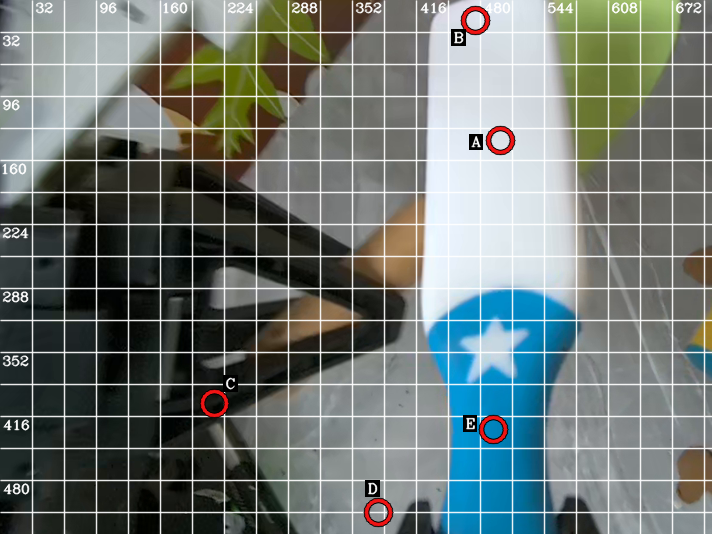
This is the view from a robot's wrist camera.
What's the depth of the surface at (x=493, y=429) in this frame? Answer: It's 9.1 cm away.
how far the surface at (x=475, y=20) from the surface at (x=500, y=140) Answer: 3.7 cm or so.
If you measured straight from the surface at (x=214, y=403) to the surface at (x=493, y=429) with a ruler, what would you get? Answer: Roughly 10.8 cm.
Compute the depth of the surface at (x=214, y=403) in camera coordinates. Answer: It's roughly 18.1 cm from the lens.
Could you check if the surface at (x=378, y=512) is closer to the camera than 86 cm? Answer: Yes
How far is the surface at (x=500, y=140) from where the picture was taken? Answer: Estimated at 12.2 cm.
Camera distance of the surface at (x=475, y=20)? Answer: Roughly 14.0 cm from the viewpoint.
